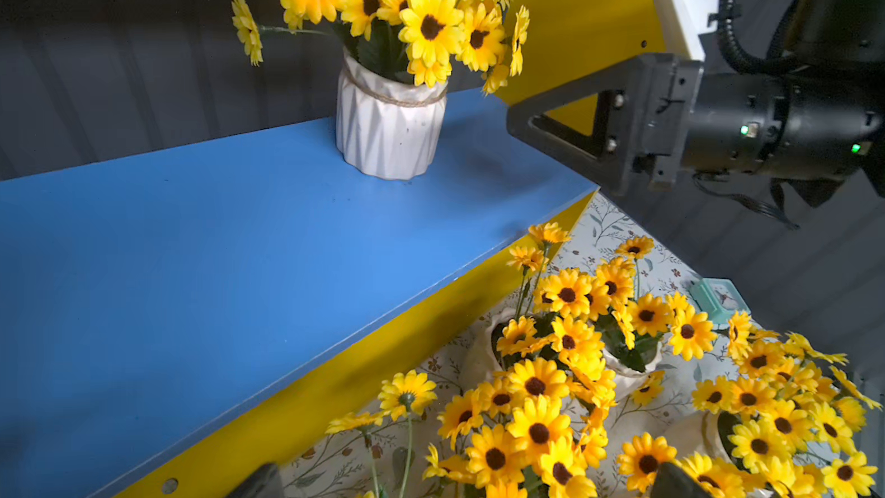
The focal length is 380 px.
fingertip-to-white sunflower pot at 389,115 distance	25 cm
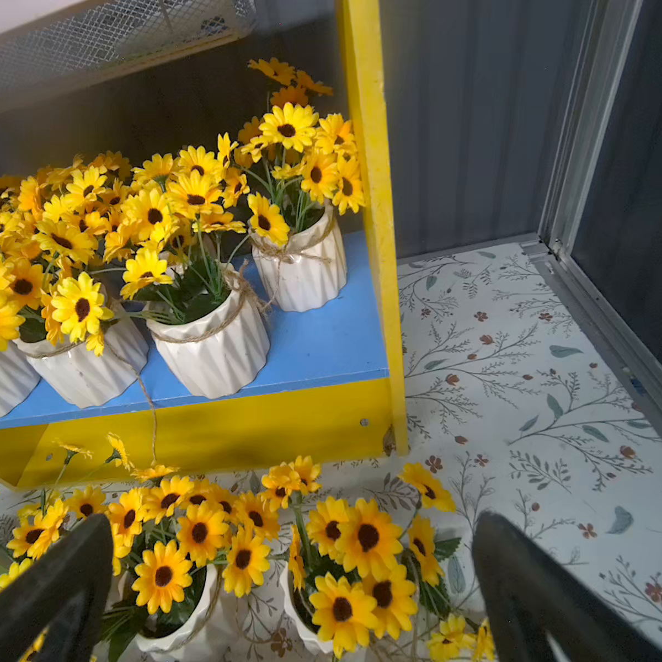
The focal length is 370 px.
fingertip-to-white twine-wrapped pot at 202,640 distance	28 cm
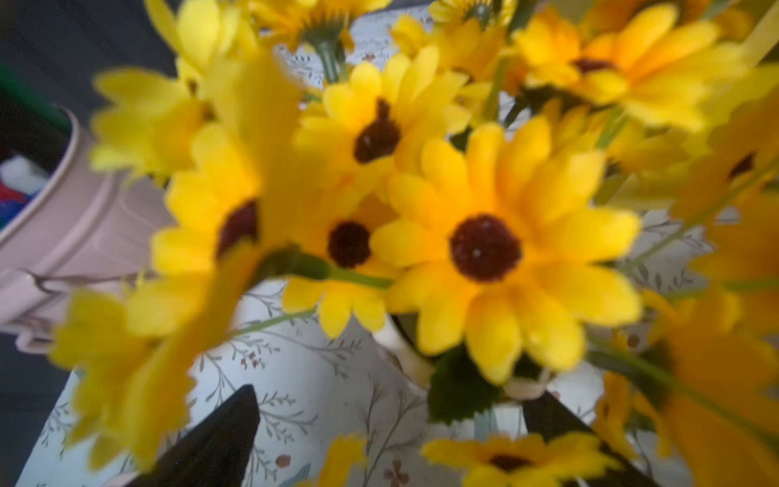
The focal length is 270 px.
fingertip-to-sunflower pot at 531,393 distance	5 cm
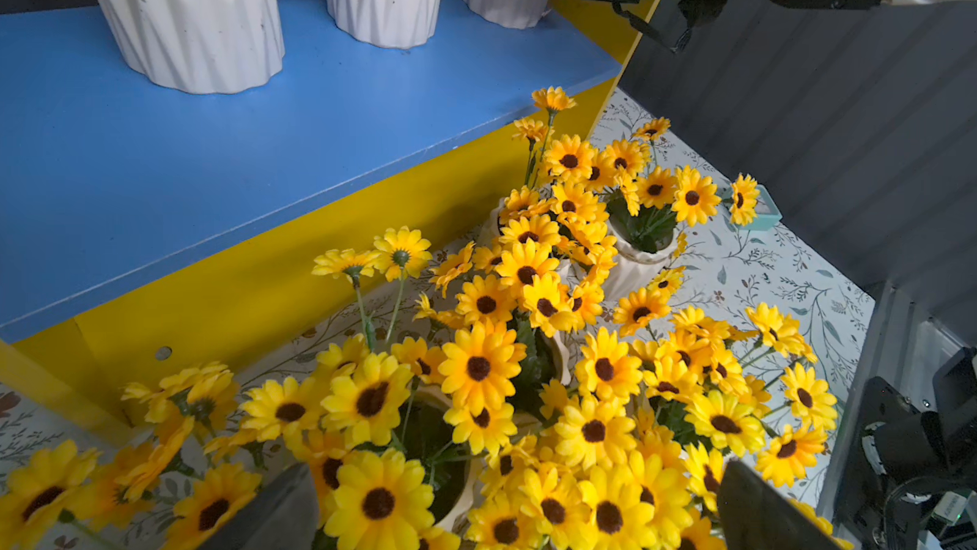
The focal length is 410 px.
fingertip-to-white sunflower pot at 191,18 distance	27 cm
